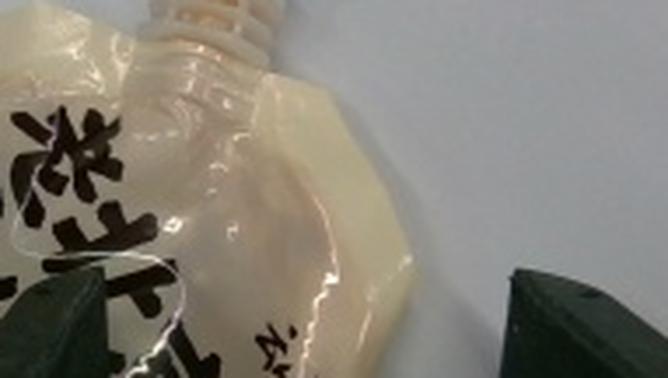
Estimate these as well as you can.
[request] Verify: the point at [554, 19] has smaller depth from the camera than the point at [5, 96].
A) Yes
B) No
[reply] B) No
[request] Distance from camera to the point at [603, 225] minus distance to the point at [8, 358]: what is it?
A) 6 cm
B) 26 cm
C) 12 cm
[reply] A) 6 cm
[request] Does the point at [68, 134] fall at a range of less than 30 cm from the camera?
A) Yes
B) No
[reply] A) Yes
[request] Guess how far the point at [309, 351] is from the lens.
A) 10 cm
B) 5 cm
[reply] A) 10 cm
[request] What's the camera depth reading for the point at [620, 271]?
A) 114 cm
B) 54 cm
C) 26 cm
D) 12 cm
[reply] D) 12 cm
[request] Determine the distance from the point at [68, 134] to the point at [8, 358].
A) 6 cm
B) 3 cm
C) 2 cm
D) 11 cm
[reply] A) 6 cm
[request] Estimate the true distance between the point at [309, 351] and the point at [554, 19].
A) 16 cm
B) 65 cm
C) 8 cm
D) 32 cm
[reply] C) 8 cm
